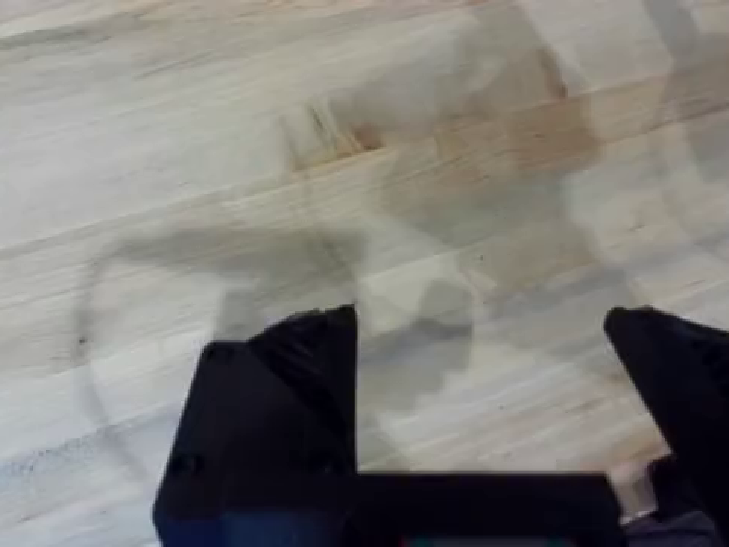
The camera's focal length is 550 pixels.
Distance of the surface at (167, 105) from camera < 30 centimetres?
a: Yes
b: No
b: No
What's the distance to the surface at (46, 398) from the camera position?
a: 9.0 centimetres
b: 18.4 centimetres
c: 37.8 centimetres
c: 37.8 centimetres
From this vantage point, how far off is the surface at (664, 266)?
a: 22.3 centimetres
b: 48.1 centimetres
c: 103.6 centimetres
d: 10.4 centimetres
b: 48.1 centimetres
I'm wondering how far the surface at (170, 322) is from the surface at (46, 398).
a: 65.8 centimetres
b: 18.3 centimetres
c: 9.7 centimetres
d: 34.7 centimetres
c: 9.7 centimetres
Can you tell how far the surface at (85, 181) is from the camera?
a: 7.8 centimetres
b: 38.4 centimetres
c: 22.6 centimetres
d: 13.3 centimetres
b: 38.4 centimetres
Depth estimate for the surface at (170, 322), please.
a: 168.0 centimetres
b: 81.5 centimetres
c: 39.6 centimetres
c: 39.6 centimetres
In this picture, how far from the camera is the surface at (386, 148)?
a: 155.7 centimetres
b: 81.8 centimetres
c: 43.0 centimetres
d: 296.5 centimetres
c: 43.0 centimetres
